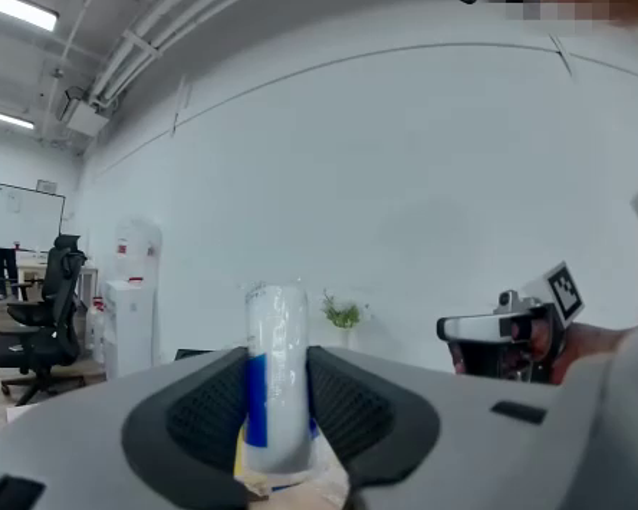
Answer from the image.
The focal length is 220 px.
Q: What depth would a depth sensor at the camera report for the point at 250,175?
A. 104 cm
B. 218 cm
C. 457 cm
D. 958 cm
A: A. 104 cm
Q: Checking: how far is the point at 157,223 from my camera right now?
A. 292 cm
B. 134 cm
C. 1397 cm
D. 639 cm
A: B. 134 cm
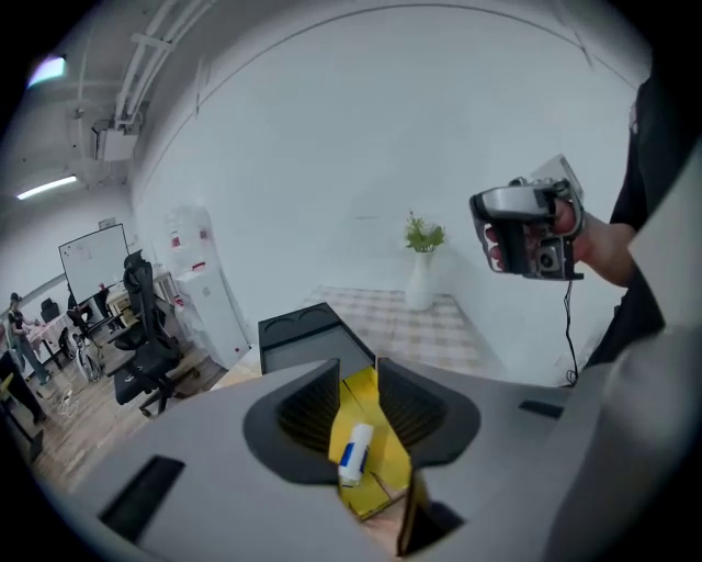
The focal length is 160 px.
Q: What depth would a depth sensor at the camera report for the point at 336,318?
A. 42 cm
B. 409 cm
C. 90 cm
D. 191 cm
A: A. 42 cm
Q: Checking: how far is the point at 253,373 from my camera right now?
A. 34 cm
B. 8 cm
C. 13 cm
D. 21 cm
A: A. 34 cm
